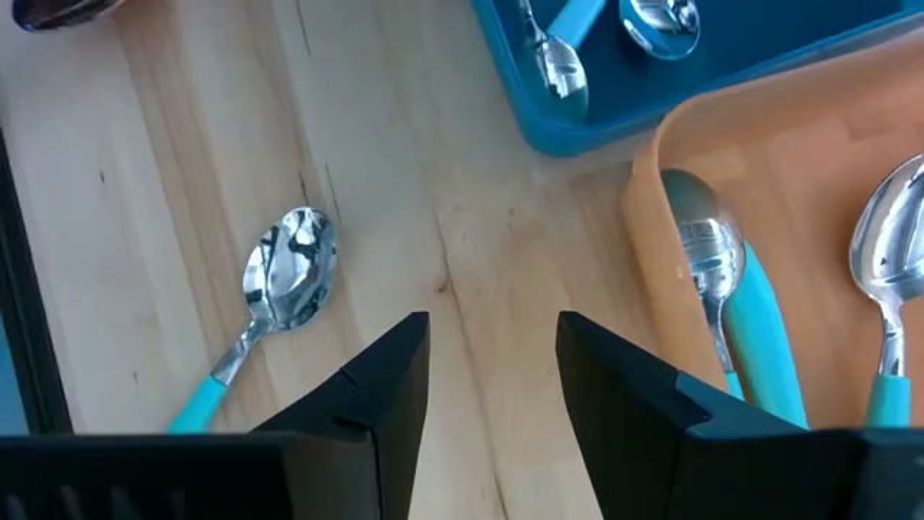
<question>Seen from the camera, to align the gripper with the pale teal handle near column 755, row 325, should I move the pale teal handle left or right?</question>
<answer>Left.</answer>
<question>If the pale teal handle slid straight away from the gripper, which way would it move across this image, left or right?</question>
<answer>Right.</answer>
